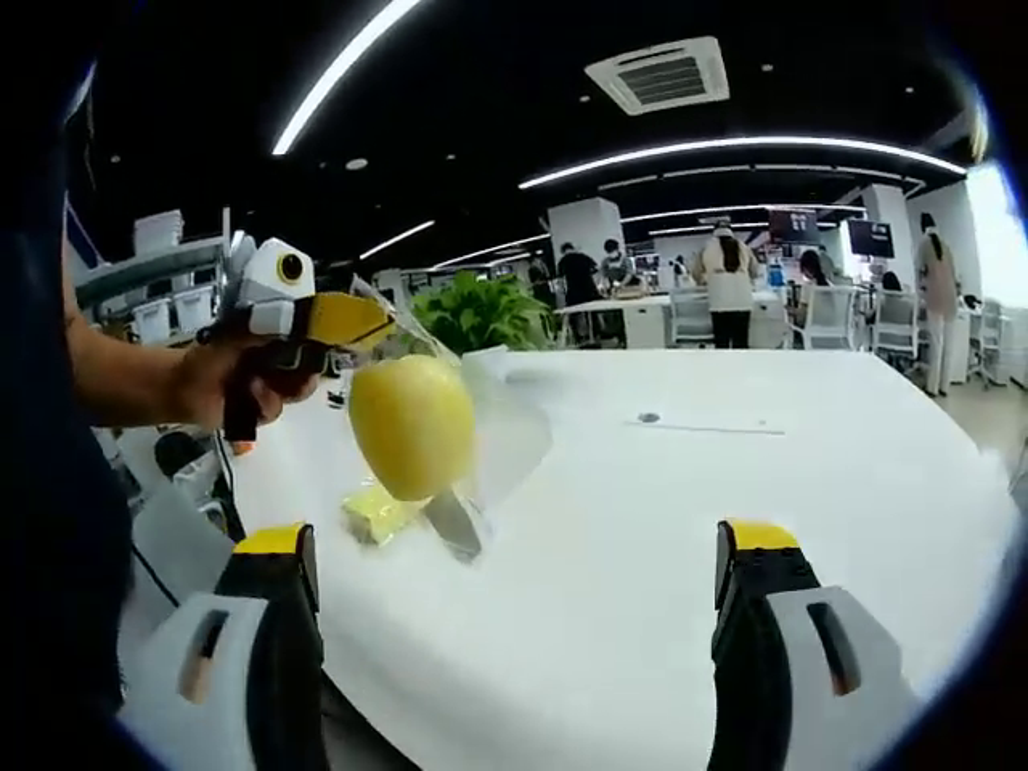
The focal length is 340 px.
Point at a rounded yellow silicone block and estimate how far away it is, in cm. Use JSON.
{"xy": [412, 424], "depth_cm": 15.0}
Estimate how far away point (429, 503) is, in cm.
16.5
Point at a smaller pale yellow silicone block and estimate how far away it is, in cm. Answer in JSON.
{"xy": [379, 511], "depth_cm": 35.7}
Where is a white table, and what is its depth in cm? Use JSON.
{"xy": [675, 546], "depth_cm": 27.8}
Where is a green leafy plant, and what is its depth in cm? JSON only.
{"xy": [482, 309], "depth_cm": 78.7}
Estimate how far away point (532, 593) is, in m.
0.262
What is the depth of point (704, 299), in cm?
275.1
